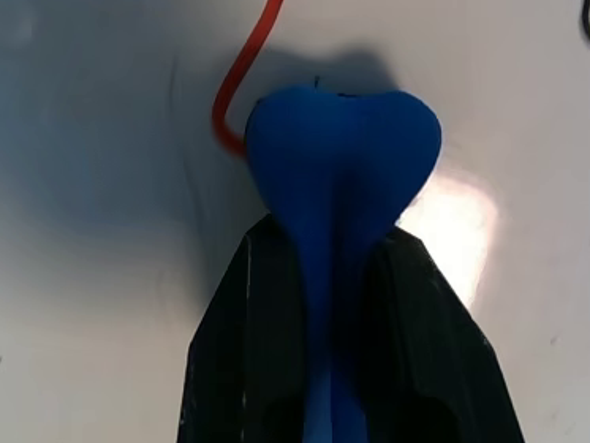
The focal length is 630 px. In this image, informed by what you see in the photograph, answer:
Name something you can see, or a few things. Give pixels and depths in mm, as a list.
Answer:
- curved red marker stroke (257,45): 110 mm
- blue bone-shaped eraser (340,171): 106 mm

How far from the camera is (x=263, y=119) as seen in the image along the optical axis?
10.6cm

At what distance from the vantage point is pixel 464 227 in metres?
0.14

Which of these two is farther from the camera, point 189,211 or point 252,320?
point 189,211

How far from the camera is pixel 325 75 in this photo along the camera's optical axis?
0.12 m

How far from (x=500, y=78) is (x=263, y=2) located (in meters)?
0.05

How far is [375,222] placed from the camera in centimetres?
10.6

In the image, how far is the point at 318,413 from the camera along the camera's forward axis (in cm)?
11.0

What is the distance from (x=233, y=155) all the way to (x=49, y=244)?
3.9 cm

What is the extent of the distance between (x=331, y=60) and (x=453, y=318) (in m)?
0.05

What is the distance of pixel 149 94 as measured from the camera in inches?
4.34

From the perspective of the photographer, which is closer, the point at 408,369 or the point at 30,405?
the point at 408,369

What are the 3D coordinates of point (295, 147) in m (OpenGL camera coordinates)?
(0.000, 0.013, -0.106)

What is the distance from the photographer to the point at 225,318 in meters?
0.09

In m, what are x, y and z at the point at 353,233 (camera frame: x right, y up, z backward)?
(0.010, -0.002, -0.107)

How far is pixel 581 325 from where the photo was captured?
0.15 meters
